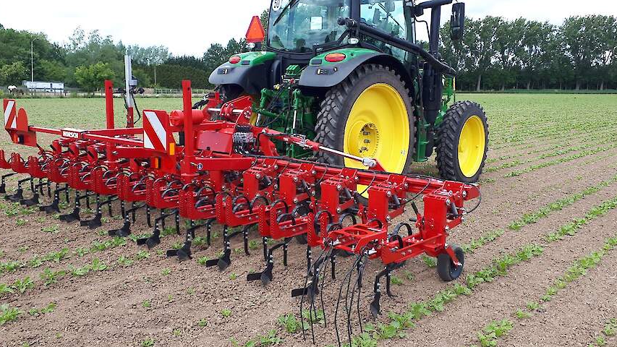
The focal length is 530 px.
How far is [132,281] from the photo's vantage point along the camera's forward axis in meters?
3.63

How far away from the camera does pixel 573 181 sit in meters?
7.29

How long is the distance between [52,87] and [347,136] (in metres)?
53.6

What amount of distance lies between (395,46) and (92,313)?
4.39m

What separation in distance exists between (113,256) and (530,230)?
3694 millimetres

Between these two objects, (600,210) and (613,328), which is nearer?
(613,328)

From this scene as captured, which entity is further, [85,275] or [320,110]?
[320,110]

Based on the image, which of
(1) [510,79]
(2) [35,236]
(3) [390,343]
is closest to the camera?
(3) [390,343]

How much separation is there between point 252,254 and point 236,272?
1.18ft

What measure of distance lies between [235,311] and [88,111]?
21753 mm

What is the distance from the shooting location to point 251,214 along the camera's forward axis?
411cm

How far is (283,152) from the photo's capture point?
5532 millimetres

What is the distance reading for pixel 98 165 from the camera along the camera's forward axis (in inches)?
213

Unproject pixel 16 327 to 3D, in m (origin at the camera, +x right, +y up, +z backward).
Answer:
(-1.68, -0.88, -2.98)

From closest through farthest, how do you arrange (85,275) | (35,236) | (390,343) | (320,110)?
(390,343)
(85,275)
(35,236)
(320,110)

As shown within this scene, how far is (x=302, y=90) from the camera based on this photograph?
511cm

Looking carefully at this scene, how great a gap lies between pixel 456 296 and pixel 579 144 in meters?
9.35

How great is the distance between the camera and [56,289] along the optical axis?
11.4 ft

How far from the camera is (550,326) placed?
3.11 meters

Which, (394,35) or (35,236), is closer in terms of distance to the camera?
(35,236)

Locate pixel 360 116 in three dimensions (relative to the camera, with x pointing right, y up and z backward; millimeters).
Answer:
(525, 574, -5361)

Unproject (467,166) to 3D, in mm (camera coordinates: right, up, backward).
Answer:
(2176, 95, -7315)

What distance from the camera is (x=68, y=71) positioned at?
211 feet
